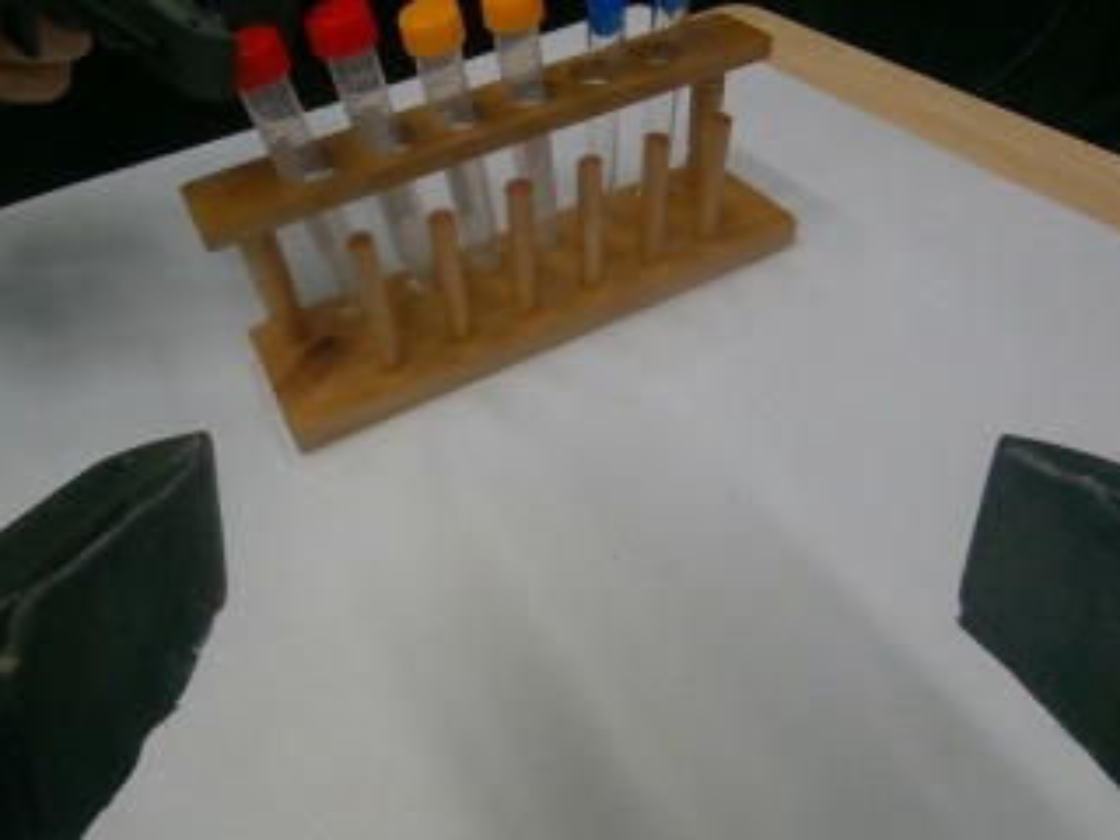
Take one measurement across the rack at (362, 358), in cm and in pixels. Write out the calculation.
Physical size ≈ 19.5 cm
Opposite edges: (268, 309), (730, 117)
Apparent size = √((730 − 268)² + (309 − 117)²) = 500 px
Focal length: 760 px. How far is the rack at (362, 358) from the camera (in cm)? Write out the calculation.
Depth = focal length × physical size ÷ apparent size = 760 × 19.5 ÷ 500 = 29.6 cm
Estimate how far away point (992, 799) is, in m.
0.194
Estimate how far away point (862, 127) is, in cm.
41.7
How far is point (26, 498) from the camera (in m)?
0.288
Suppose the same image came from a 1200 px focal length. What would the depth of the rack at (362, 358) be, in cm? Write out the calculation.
Depth = focal length × physical size ÷ apparent size = 1200 × 19.5 ÷ 500 = 46.8 cm
